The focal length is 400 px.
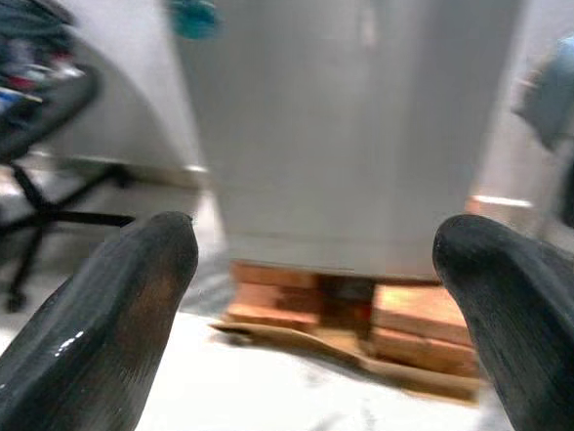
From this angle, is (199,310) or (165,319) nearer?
(165,319)

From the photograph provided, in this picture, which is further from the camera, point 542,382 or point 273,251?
point 273,251

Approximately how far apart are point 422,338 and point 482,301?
2.467ft

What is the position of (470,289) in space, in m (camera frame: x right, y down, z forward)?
(0.040, 0.016, 0.086)

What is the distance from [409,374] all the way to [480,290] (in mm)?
813

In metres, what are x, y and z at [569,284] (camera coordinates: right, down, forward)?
(0.047, 0.012, 0.064)

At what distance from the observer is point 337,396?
32.67 inches

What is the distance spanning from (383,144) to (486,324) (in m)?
0.578

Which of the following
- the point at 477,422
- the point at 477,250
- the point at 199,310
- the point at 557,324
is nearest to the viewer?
the point at 557,324

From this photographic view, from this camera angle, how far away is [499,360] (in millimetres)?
78

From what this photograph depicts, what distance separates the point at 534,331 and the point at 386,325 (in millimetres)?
758

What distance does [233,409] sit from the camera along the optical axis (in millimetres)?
825

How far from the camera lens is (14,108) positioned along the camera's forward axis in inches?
34.54

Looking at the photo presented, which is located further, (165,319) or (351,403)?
(351,403)

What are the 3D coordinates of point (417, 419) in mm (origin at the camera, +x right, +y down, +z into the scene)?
(261, 408, 784)

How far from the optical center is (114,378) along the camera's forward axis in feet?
0.212

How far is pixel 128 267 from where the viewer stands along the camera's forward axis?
0.069 meters

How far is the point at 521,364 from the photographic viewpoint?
0.230 ft

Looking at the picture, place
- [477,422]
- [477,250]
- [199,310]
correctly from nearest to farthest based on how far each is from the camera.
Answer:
[477,250]
[477,422]
[199,310]

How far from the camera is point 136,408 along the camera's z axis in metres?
0.074

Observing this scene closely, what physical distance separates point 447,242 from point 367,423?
0.812m

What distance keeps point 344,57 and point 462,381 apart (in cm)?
65.5

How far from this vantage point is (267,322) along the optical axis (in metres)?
0.913
